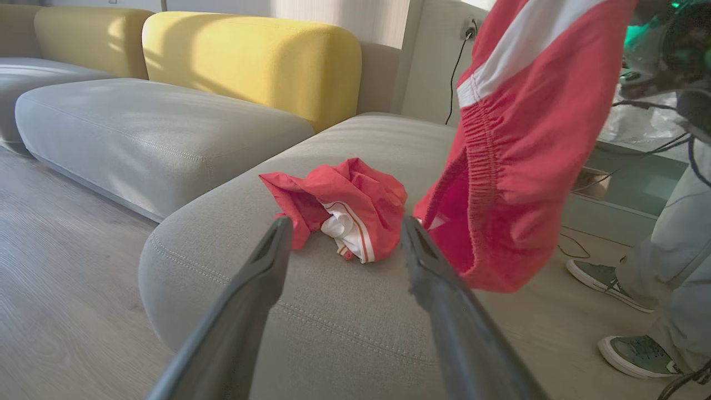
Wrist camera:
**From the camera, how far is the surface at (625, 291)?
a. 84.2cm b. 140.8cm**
a

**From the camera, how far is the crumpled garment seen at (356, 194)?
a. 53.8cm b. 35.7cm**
b

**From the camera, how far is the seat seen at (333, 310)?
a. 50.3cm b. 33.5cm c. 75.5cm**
b

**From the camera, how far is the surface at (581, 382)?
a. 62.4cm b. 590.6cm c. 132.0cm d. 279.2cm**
a

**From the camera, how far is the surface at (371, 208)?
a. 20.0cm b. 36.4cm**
b

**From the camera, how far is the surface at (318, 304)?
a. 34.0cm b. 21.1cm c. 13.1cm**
a

